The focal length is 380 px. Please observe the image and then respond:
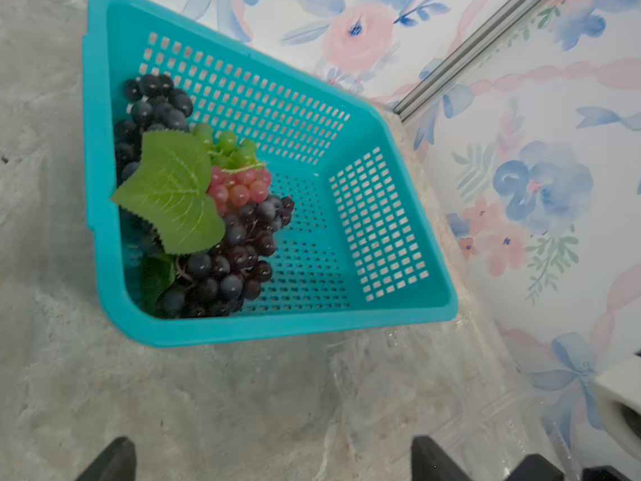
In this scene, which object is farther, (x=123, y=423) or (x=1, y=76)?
(x=1, y=76)

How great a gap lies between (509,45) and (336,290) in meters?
0.585

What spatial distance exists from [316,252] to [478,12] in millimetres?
547

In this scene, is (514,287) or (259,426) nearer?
(259,426)

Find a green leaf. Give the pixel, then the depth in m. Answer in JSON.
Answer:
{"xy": [172, 192], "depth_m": 0.224}

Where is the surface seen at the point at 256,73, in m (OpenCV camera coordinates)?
(-0.066, -0.155, 0.369)

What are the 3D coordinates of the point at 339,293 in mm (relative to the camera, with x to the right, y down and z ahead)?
(19, 58, 449)

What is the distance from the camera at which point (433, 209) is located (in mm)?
742

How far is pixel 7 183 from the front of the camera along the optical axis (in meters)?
0.255

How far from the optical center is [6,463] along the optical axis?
7.79 inches

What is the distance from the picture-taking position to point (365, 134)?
0.487 meters

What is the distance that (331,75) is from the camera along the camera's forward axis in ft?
2.283

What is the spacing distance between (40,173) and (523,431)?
681 millimetres

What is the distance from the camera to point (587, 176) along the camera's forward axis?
0.659m

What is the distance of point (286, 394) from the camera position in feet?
1.137

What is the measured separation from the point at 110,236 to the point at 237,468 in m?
0.200

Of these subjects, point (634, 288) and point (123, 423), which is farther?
point (634, 288)

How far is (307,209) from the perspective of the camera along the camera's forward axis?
0.475 m
